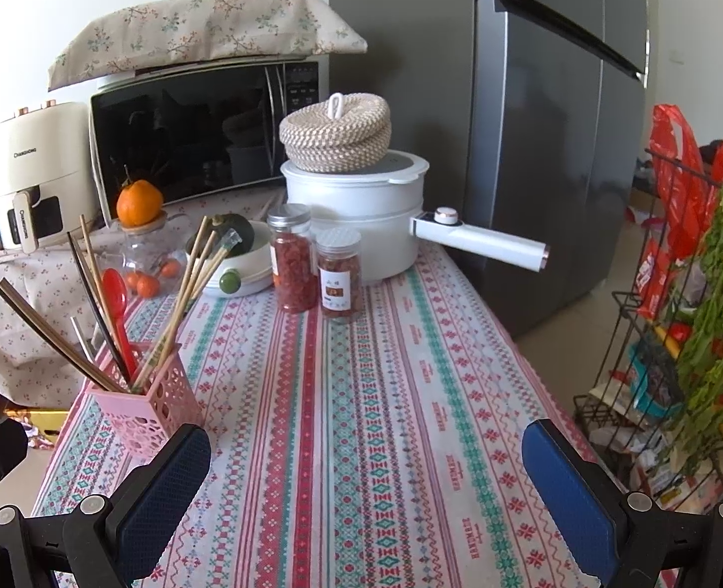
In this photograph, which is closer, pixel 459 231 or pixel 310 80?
pixel 459 231

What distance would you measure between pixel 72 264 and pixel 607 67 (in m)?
1.39

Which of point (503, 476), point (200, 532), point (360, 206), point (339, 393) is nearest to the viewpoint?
point (200, 532)

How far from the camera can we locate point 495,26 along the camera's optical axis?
48.7 centimetres

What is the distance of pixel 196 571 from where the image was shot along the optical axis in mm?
212

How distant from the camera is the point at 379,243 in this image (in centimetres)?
55.3

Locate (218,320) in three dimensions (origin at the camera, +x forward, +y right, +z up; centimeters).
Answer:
(51.7, -21.3, -3.9)

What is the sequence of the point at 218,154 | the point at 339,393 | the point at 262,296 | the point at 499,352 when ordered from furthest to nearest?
the point at 218,154, the point at 262,296, the point at 499,352, the point at 339,393

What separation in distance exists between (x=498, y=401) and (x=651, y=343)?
0.659ft

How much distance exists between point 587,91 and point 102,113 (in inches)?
41.71

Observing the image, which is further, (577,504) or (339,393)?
(339,393)

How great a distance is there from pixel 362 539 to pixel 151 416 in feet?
0.68

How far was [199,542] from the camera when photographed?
23.7 cm

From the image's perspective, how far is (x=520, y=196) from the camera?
689 mm

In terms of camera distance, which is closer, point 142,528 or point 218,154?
point 142,528

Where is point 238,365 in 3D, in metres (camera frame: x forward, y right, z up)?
(0.438, -0.156, -0.089)

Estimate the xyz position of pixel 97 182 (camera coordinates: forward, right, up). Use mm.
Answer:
(526, -489, 213)

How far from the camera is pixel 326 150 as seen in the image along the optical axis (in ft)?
1.57

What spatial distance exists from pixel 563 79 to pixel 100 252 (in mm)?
1041

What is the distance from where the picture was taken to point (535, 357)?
0.94m

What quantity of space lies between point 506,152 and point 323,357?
19.38 inches

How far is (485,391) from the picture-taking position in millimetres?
396

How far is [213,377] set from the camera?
1.364ft
